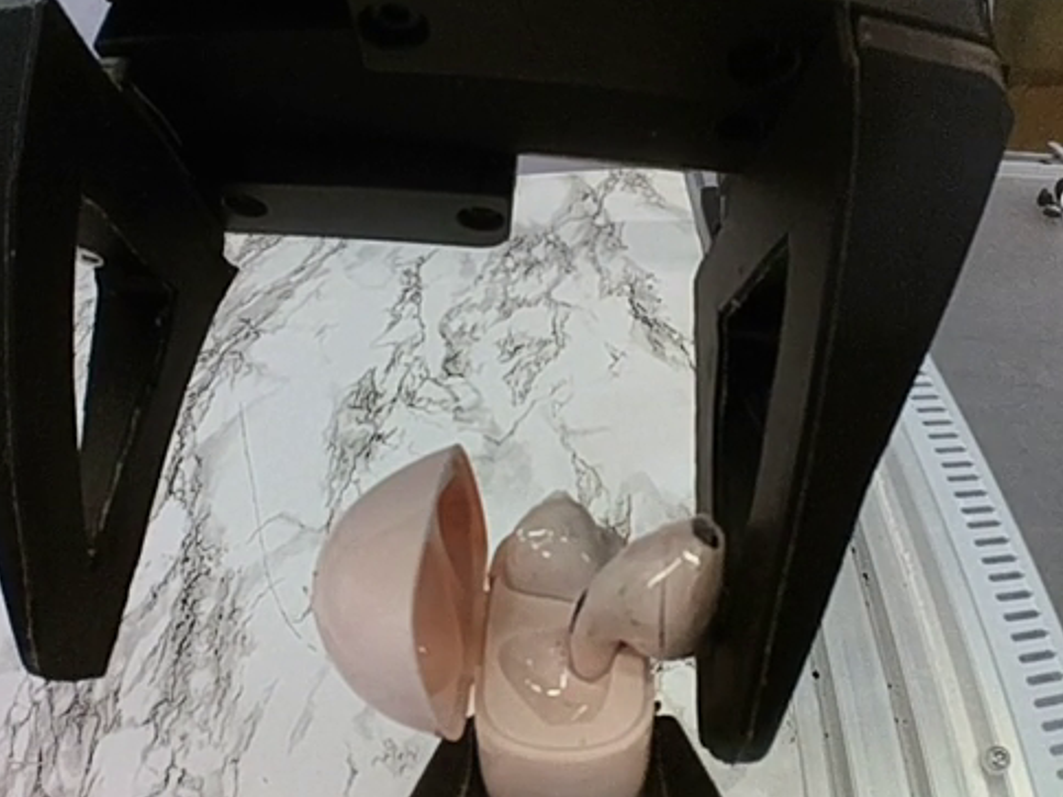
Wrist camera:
Edge to edge, the white earbud @ 649,600 spans 1.7 centimetres.
The lid @ 400,574 lies at roughly 7.4 centimetres from the camera.
From the viewpoint of this photo, the white earbud @ 649,600 is 7.7 centimetres away.
From the lens, the charging case @ 416,622 is about 7.0 centimetres away.
